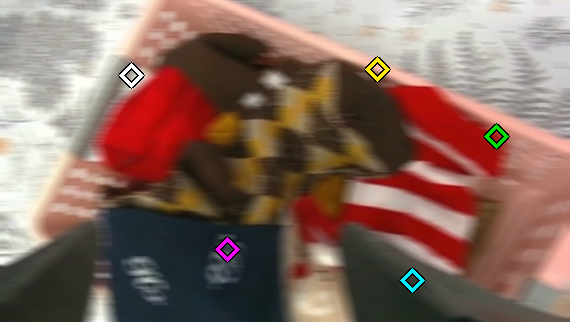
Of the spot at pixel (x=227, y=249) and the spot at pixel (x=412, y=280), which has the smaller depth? the spot at pixel (x=412, y=280)
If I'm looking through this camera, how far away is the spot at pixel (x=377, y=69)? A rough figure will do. 28 cm
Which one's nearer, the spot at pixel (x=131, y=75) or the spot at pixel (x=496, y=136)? the spot at pixel (x=496, y=136)
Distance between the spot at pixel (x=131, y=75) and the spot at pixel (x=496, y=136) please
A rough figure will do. 23 cm
